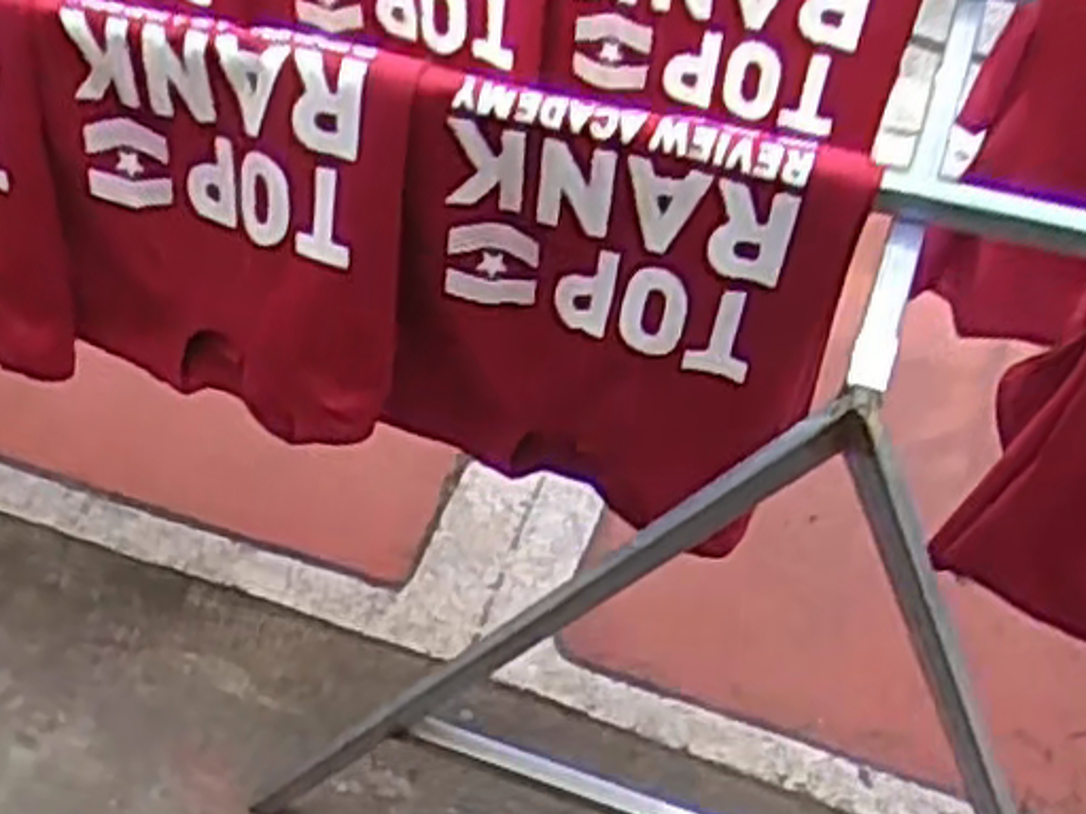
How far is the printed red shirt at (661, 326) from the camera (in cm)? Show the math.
Edges: (402, 262), (824, 352)
Physical size ≈ 30.0 cm
Size in pixels = sqrt((824 - 402)^2 + (352 - 262)^2) = 431 px
Focal length ≈ 1360 px
Depth = focal length * physical size / size in pixels = 1360 * 30.0 / 431 = 94.7 cm
